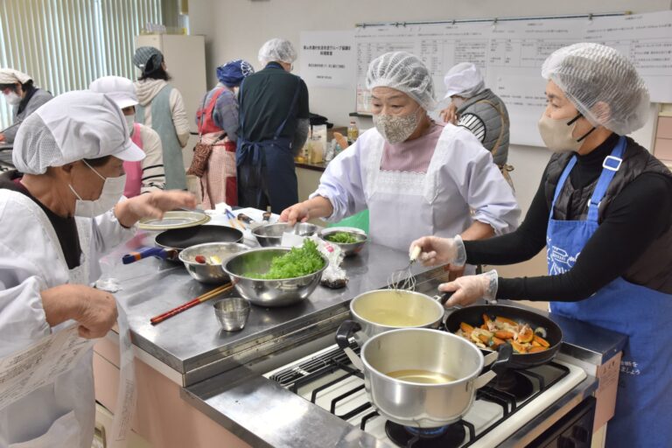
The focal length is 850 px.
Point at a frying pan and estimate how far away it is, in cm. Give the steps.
Location: (184, 241)
Edge pixels: (122, 257), (239, 230)
Span in pixels = sqrt((239 - 122)**2 + (257 - 230)**2) = 120 px
Real span ~ 36.8 cm
Depth = focal length * real span / span in pixels = 850 * 36.8 / 120 = 260.7 cm
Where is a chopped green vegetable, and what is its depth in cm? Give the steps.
Location: (294, 263)
Edge pixels: (247, 276), (318, 254)
Span in pixels = sqrt((318 - 247)**2 + (276 - 254)**2) = 74 px
Real span ~ 19.1 cm
Depth = focal length * real span / span in pixels = 850 * 19.1 / 74 = 219.4 cm
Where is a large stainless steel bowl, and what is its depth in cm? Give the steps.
Location: (269, 286)
Edge pixels: (223, 267), (313, 290)
Span in pixels = sqrt((313 - 223)**2 + (290 - 267)**2) = 93 px
Real span ~ 22.9 cm
Depth = focal length * real span / span in pixels = 850 * 22.9 / 93 = 209.3 cm
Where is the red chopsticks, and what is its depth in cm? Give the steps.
Location: (191, 304)
Edge pixels: (150, 322), (232, 284)
Span in pixels = sqrt((232 - 150)**2 + (322 - 284)**2) = 90 px
Real span ~ 22.9 cm
Depth = focal length * real span / span in pixels = 850 * 22.9 / 90 = 216.3 cm
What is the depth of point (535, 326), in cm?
207.6
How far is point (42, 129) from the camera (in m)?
1.88
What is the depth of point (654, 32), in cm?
363.6
